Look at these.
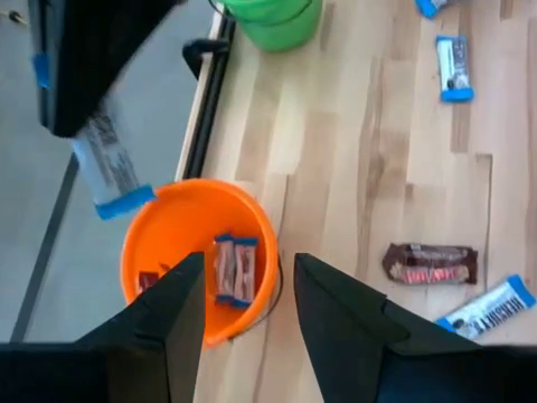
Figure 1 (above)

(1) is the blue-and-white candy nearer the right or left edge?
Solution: Left
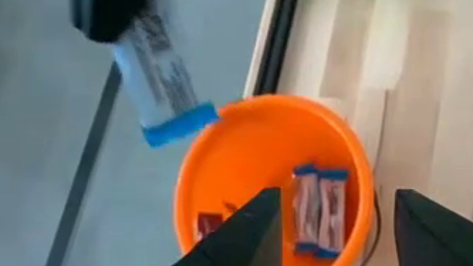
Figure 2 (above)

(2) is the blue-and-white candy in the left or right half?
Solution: Left
